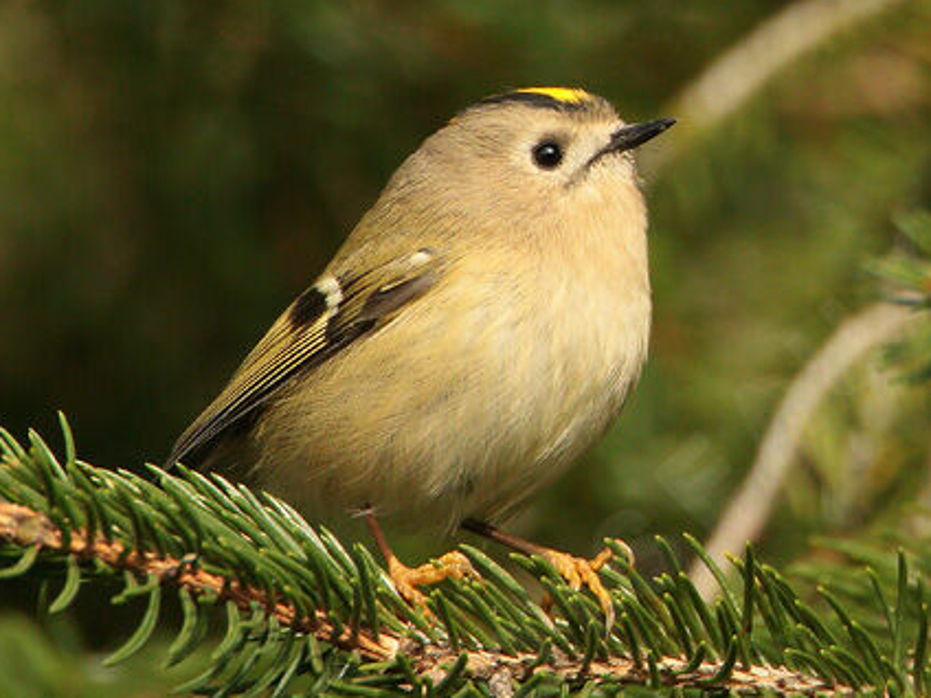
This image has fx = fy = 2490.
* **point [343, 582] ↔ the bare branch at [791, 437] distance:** 9.9 cm
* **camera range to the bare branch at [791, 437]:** 34.1 cm
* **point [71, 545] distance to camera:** 24.5 cm
